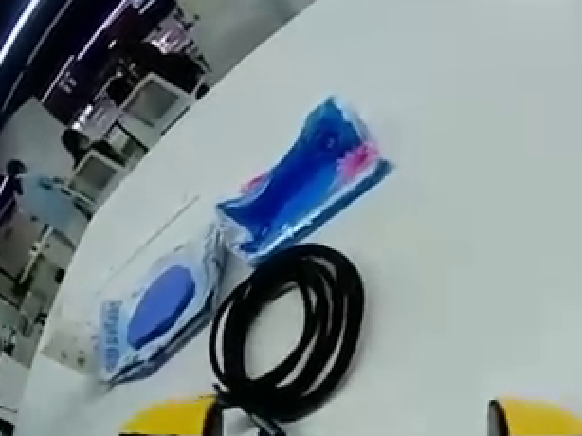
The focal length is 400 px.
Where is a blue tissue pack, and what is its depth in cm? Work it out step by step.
Pixel: (334, 162)
Opposite edges: (227, 234), (367, 130)
Apparent size = √((367 - 227)² + (234 - 130)²) = 174 px
Actual size ≈ 13.5 cm
Depth = focal length × actual size / apparent size = 400 × 13.5 / 174 = 31.0 cm
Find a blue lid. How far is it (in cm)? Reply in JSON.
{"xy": [165, 298], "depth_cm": 34.0}
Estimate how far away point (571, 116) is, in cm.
19.1
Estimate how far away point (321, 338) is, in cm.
19.9
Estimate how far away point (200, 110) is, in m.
0.90
